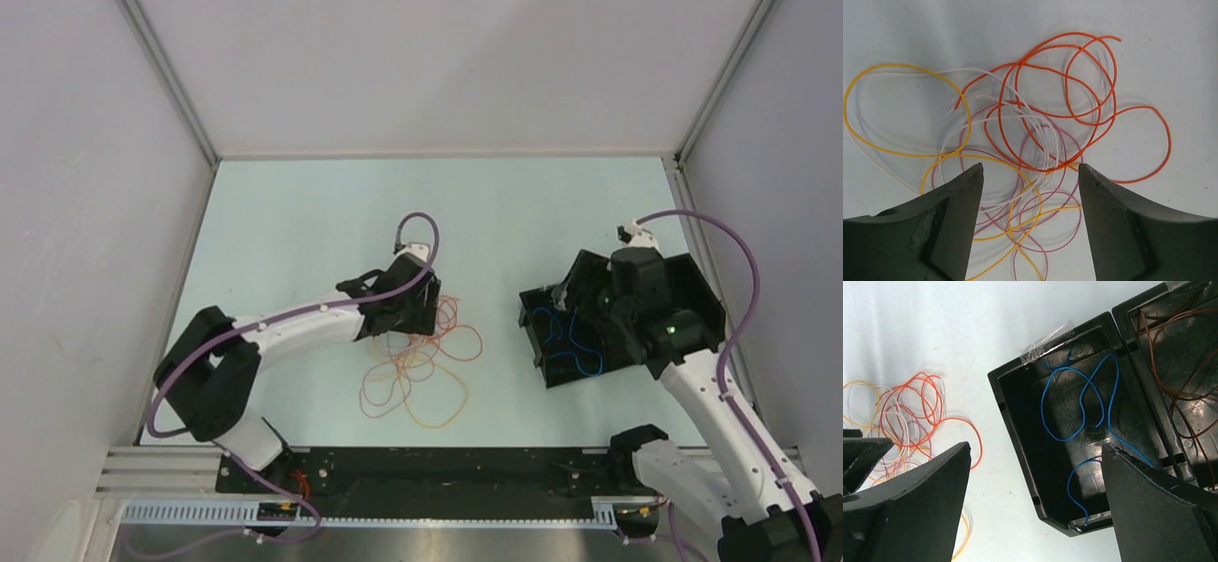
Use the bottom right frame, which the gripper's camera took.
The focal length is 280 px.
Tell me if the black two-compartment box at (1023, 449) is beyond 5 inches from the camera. Yes
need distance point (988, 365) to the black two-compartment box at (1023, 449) approx 141 millimetres
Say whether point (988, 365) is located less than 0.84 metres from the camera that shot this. Yes
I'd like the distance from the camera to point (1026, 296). Approximately 316 millimetres.
